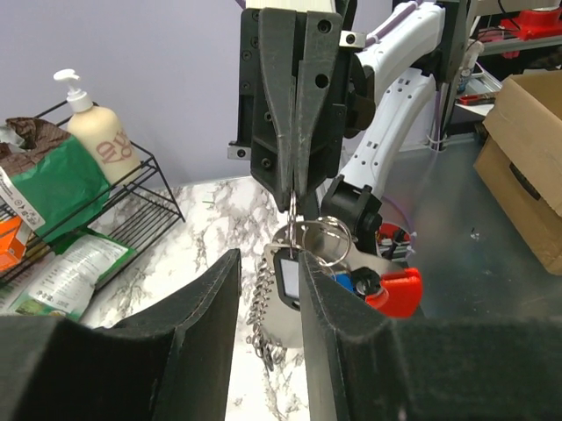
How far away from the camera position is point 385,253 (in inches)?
23.74

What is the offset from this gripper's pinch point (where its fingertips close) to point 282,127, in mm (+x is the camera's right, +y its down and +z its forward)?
(6, -65, 34)

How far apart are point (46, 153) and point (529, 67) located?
4.827 feet

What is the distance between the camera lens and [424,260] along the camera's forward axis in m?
0.59

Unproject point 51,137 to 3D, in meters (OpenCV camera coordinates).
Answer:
(-0.344, -0.115, 0.504)

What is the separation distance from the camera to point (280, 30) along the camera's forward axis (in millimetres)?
196

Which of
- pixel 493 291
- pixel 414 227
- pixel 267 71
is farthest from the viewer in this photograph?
pixel 414 227

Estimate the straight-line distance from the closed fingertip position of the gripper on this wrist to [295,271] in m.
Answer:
0.02

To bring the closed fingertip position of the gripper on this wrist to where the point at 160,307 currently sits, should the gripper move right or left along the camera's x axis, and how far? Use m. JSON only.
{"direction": "left", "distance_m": 0.024}

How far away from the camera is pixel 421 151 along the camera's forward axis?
31.35 inches

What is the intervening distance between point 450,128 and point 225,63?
529mm

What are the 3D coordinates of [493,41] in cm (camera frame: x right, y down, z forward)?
(68.8, -56.6, 111.1)

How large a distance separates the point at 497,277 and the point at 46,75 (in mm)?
898

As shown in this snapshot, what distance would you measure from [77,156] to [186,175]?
0.34 m

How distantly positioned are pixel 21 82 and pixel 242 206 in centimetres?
49.8

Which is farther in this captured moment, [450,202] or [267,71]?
[450,202]

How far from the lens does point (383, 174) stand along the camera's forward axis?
0.51 meters

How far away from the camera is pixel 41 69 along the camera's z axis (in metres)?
0.66

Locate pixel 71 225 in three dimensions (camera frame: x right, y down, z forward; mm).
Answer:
(-329, 17, 529)

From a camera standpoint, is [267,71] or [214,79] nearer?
[267,71]

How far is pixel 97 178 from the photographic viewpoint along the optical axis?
557 millimetres

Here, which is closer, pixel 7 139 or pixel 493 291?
pixel 7 139

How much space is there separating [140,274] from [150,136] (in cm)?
31.9

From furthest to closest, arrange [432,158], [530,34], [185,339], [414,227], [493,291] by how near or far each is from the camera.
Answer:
[530,34]
[432,158]
[414,227]
[493,291]
[185,339]

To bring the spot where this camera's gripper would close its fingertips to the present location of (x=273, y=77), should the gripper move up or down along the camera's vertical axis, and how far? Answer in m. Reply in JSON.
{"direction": "up", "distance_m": 0.096}

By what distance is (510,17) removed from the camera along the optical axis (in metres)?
1.15

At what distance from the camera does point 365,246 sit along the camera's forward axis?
54.4 cm
